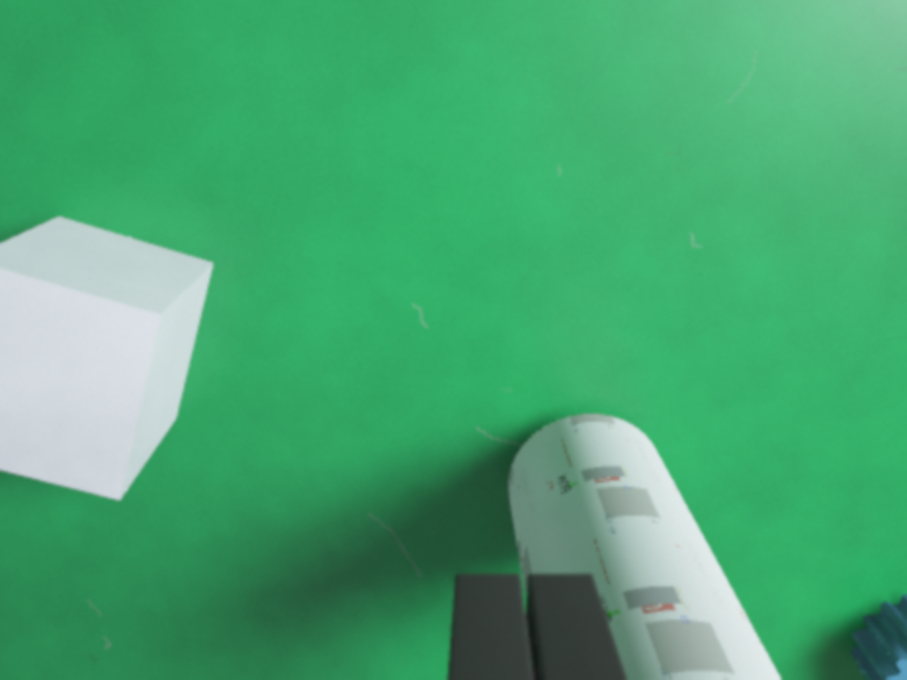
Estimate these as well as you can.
the can horizontal offset from tool tip	right by 34 millimeters
fingertip plane to the block	90 millimeters
required vertical TCP shift to pixel 773,251, wrist frame	up by 9 millimeters
in-plane offset from the tool axis to pixel 382,184	left by 32 millimeters / up by 31 millimeters
L/R of the block w.r.t. gripper	left
forward fingertip travel left to the can	64 millimeters
pixel 773,251 forward offset from the jaw tips along the gripper's pointing direction	143 millimeters
TCP advance needed to reach pixel 382,184	140 millimeters
